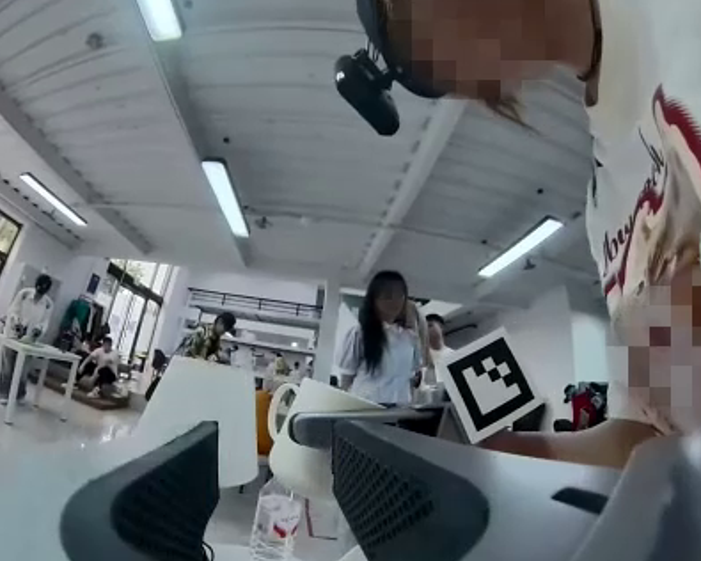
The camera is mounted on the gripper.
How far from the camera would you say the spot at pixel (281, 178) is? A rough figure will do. around 9 ft
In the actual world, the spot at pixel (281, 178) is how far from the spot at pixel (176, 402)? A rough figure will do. around 9 ft
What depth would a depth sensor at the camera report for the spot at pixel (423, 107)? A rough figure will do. around 6 ft
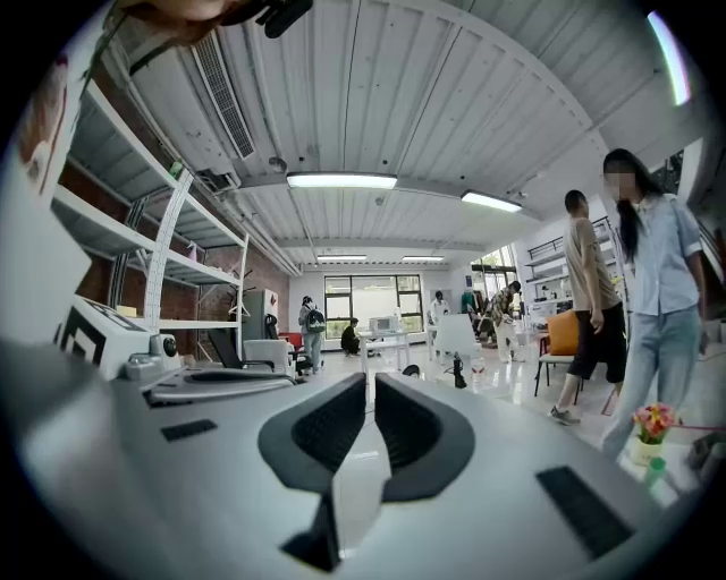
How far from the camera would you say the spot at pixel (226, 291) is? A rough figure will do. around 7 ft
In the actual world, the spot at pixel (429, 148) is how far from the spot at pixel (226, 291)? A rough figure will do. around 11 ft
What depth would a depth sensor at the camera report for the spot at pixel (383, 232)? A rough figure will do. around 12 ft
